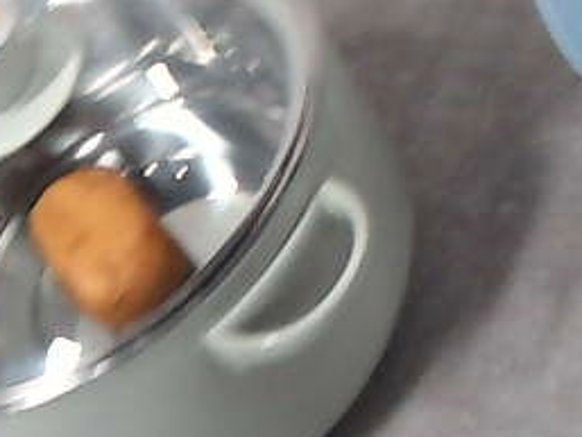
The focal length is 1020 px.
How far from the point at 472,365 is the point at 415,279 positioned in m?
0.055

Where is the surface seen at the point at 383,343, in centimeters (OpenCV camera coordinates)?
(3.9, 5.2, 42.1)

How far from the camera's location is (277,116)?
0.474 metres

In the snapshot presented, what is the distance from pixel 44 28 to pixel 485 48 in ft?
0.804

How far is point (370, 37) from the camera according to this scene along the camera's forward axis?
580 millimetres

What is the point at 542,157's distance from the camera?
19.15 inches

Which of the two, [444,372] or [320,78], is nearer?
[320,78]

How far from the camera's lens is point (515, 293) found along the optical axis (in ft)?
1.473

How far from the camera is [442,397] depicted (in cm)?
43.3

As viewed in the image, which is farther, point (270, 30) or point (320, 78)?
point (270, 30)

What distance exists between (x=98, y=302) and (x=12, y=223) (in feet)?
0.250

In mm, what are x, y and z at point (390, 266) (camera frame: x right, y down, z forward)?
(40, 19, 406)

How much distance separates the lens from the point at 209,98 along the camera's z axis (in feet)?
1.617

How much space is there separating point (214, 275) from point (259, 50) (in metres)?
0.138

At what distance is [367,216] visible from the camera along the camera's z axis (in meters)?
0.355

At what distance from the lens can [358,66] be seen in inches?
22.46

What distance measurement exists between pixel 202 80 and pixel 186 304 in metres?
0.174

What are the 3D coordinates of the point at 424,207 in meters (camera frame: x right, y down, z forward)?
(0.065, -0.005, 0.497)

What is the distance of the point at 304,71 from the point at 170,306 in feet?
0.342

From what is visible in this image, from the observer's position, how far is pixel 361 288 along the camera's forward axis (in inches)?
14.79
